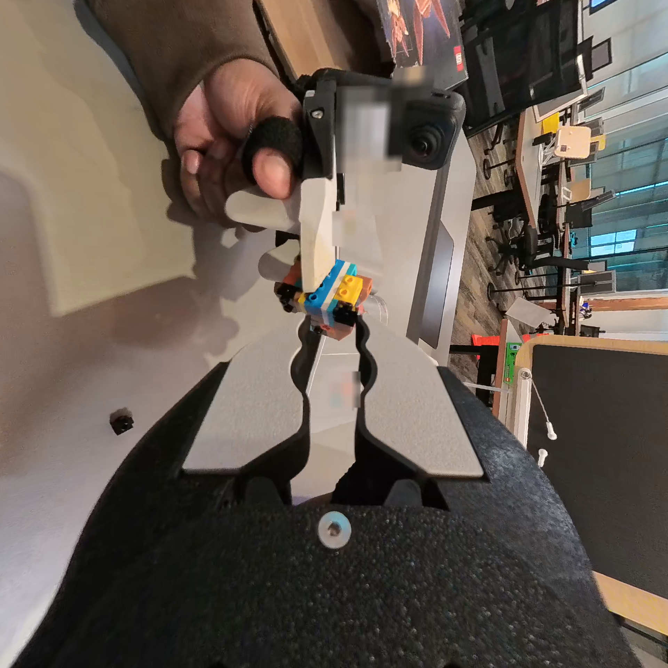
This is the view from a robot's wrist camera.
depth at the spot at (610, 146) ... 186.6 in
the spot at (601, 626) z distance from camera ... 1.7 in
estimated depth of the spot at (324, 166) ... 5.5 in
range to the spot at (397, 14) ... 12.0 in
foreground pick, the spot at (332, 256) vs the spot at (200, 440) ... The spot at (200, 440)
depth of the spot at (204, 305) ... 9.3 in
